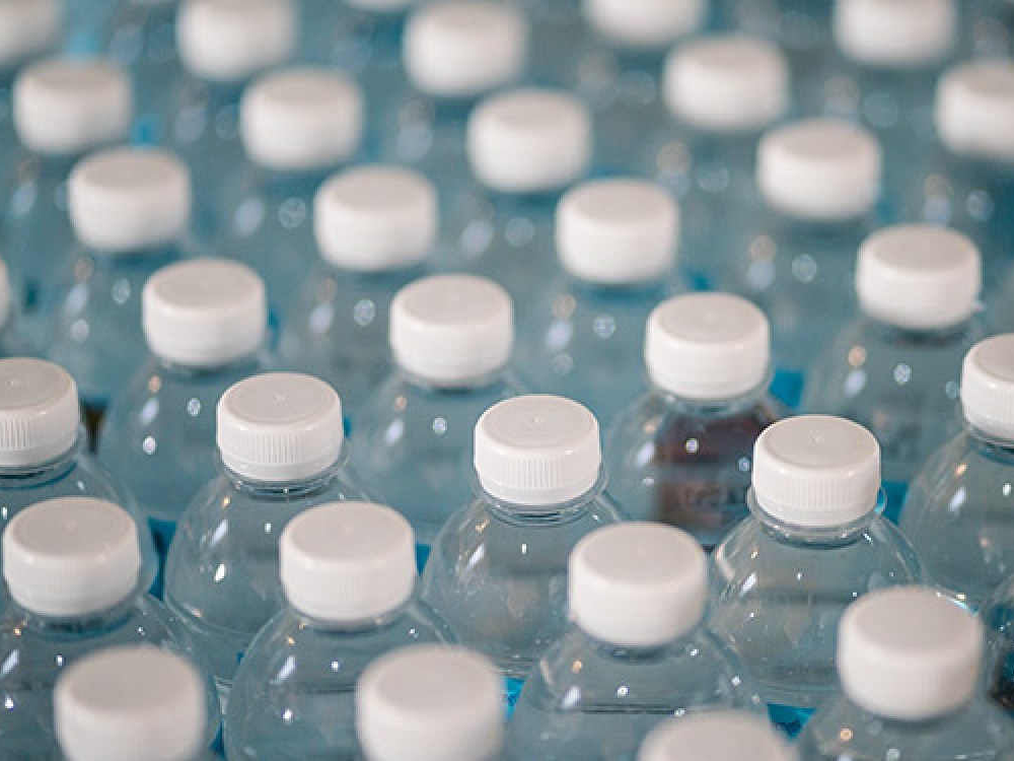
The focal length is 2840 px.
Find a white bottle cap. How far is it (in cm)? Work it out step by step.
Position in the image: (909, 653)
Edge pixels: (838, 639), (979, 668)
Span in pixels = sqrt((979 - 838)^2 + (668 - 639)^2) = 144 px
Actual span: about 3.0 cm
Distance = focal length * actual span / span in pixels = 2840 * 3.0 / 144 = 59.2 cm
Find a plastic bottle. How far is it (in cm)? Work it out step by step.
Position in the image: (252, 511)
Edge pixels: (197, 660), (306, 375)
Span in pixels = sqrt((306 - 197)^2 + (660 - 375)^2) = 305 px
Actual span: about 7.4 cm
Distance = focal length * actual span / span in pixels = 2840 * 7.4 / 305 = 68.9 cm
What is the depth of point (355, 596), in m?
0.61
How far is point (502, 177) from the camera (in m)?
0.84
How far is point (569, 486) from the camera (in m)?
0.65
